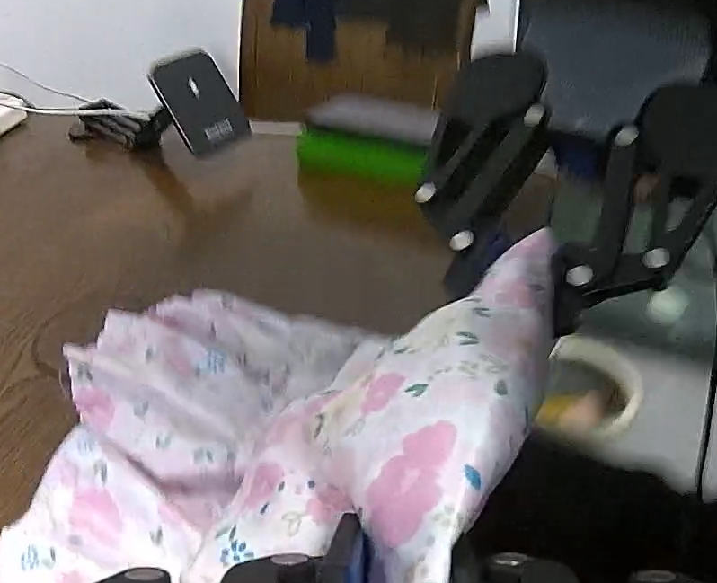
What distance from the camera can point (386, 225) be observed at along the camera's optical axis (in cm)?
46.9

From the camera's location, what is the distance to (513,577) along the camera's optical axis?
0.309 feet

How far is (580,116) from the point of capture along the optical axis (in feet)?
0.81

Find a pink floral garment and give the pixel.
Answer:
(224, 423)

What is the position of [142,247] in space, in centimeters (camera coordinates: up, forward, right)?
(3.3, 45.9, -15.2)

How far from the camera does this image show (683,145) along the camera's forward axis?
0.23 metres

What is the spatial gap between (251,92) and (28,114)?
428mm

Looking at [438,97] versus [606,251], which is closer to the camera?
[606,251]

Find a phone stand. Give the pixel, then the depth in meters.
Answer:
(201, 104), 0.528 meters

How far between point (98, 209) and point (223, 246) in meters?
0.14

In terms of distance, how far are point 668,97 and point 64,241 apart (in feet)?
1.38

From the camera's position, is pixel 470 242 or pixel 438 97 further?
pixel 438 97

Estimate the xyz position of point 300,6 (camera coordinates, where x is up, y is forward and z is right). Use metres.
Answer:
(0.454, 1.006, -0.097)

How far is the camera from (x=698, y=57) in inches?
8.96

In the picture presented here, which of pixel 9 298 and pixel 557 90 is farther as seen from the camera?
pixel 9 298

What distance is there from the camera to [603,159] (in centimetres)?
24.3

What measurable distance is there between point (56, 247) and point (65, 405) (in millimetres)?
187

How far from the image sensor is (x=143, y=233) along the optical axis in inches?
18.83

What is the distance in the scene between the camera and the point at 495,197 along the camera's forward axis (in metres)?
0.25
